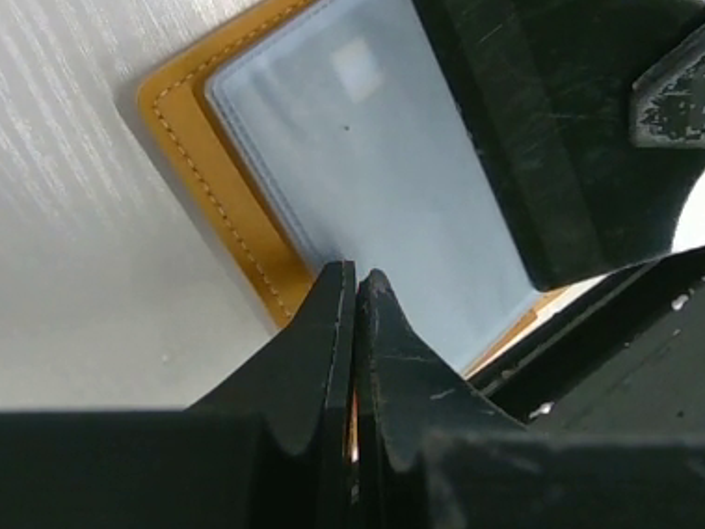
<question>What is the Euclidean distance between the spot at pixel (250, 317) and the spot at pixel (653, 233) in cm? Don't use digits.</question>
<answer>Nine centimetres</answer>
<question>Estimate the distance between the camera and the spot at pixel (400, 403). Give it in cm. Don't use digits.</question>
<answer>Eight centimetres</answer>
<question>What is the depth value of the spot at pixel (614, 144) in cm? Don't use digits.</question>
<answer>Sixteen centimetres</answer>
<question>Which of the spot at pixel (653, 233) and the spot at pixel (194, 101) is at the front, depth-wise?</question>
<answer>The spot at pixel (194, 101)</answer>
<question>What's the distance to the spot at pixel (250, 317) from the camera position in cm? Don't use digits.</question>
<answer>Sixteen centimetres</answer>
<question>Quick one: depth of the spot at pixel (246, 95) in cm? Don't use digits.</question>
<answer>Thirteen centimetres</answer>
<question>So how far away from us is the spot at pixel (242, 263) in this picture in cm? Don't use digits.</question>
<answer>Fifteen centimetres</answer>
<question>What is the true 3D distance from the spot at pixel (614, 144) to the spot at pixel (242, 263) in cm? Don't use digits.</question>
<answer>Eight centimetres</answer>
